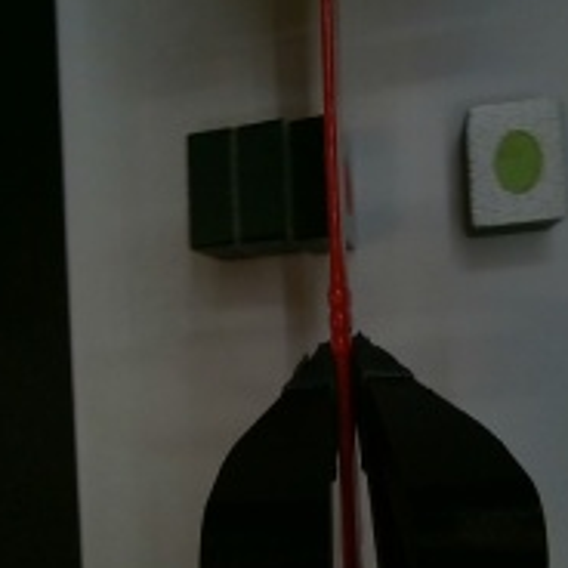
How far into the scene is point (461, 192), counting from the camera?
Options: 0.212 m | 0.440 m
0.212 m

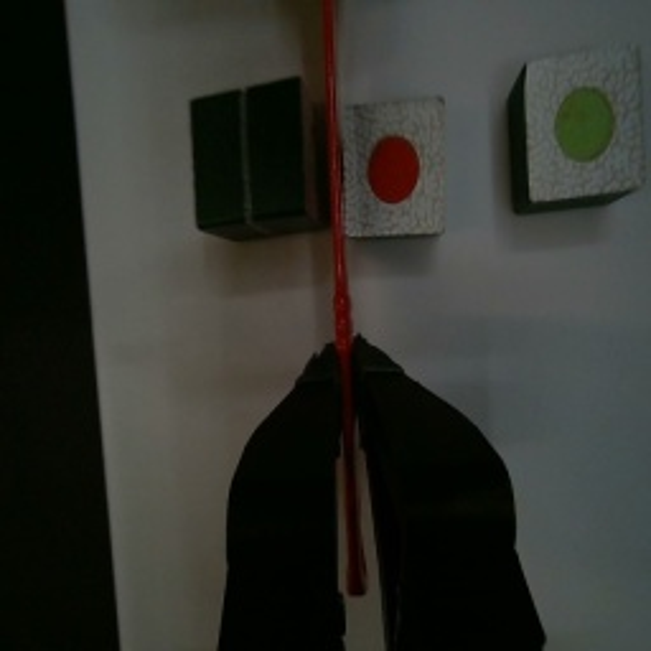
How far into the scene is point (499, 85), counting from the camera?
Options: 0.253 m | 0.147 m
0.147 m

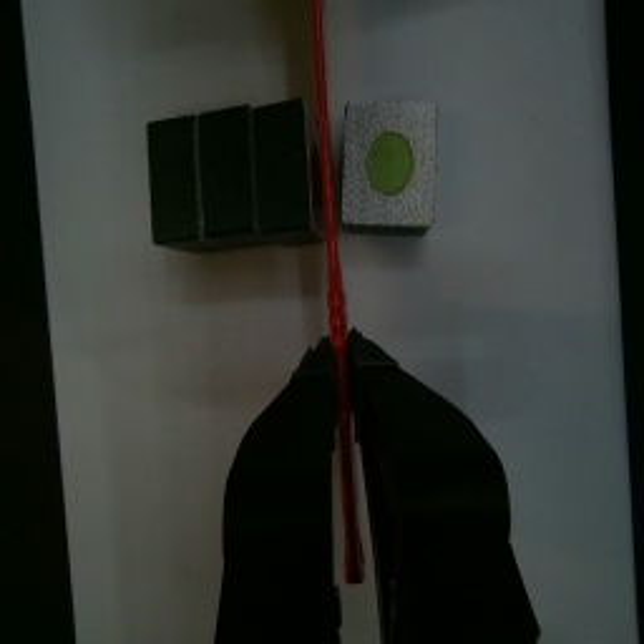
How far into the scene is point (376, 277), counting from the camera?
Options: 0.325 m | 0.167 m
0.167 m

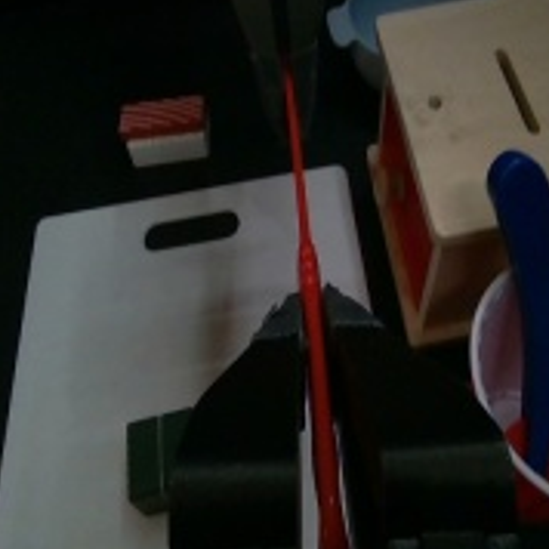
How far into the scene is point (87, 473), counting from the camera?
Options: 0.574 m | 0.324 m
0.324 m

